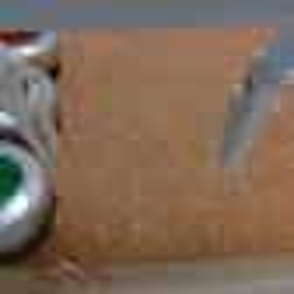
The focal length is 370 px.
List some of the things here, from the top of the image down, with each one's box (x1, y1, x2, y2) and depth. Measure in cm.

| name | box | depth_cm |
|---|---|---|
| silver round button | [10, 32, 60, 70] | 30.3 |
| silver round button | [0, 66, 60, 144] | 24.5 |
| silver round button | [0, 140, 52, 256] | 21.4 |

